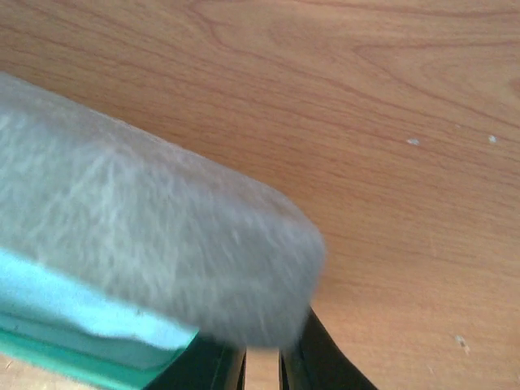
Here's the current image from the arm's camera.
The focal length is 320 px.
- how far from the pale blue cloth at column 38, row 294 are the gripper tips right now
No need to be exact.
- 8 cm
